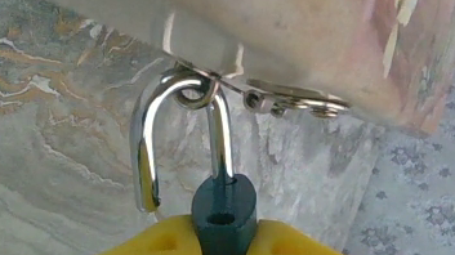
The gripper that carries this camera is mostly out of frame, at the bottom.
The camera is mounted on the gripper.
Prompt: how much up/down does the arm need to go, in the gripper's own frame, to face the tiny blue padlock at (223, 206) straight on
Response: Up by 0.5 in

